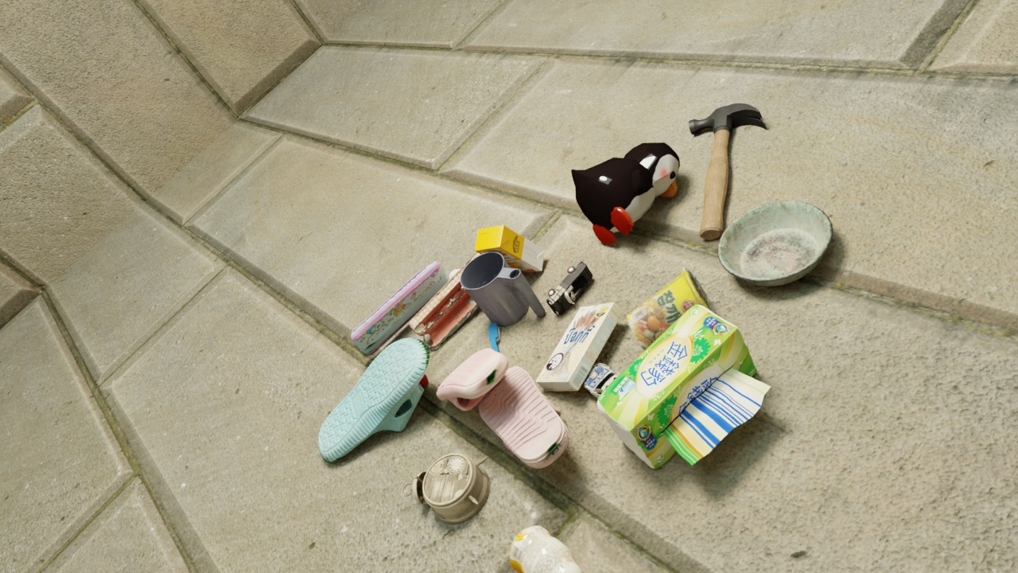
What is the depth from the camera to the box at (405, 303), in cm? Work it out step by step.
Opposite edges: (356, 347), (443, 269)
Physical size across the line of sight ≈ 22.0 cm
Size in the image = √((443 − 356)² + (347 − 269)²) = 117 px
Focal length ≈ 730 px
Distance from the camera = focal length × physical size / size in the image = 730 × 22.0 / 117 = 137.3 cm
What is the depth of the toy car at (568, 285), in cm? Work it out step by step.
Opposite edges: (588, 268), (551, 309)
Physical size across the line of sight ≈ 9.1 cm
Size in the image = √((588 − 551)² + (309 − 268)²) = 55 px
Distance from the camera = focal length × physical size / size in the image = 730 × 9.1 / 55 = 120.8 cm
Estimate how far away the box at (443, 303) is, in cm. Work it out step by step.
Opposite edges: (465, 267), (409, 324)
Physical size across the line of sight ≈ 14.1 cm
Size in the image = √((465 − 409)² + (324 − 267)²) = 80 px
Distance from the camera = focal length × physical size / size in the image = 730 × 14.1 / 80 = 128.7 cm
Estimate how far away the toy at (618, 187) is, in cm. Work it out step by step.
Opposite edges: (576, 200), (679, 160)
Physical size across the line of sight ≈ 18.8 cm
Size in the image = √((679 − 576)² + (200 − 160)²) = 110 px
Distance from the camera = focal length × physical size / size in the image = 730 × 18.8 / 110 = 124.8 cm
